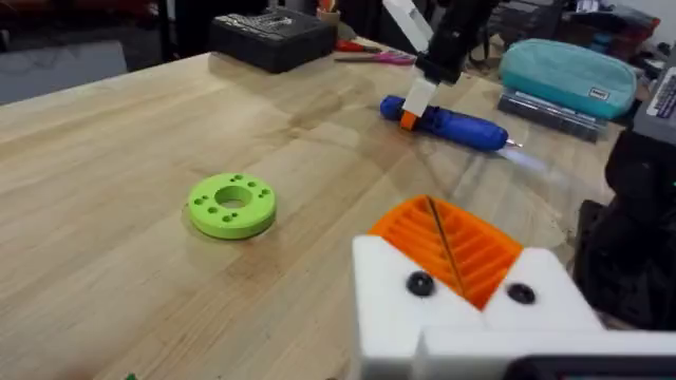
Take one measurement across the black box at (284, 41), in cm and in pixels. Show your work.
Real span: about 26.5 cm
Edge pixels: (209, 41), (335, 41)
Span in pixels = 335 - 209 = 126 px
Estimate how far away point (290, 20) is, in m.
0.81
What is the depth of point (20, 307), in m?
0.29
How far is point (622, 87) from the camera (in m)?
0.69
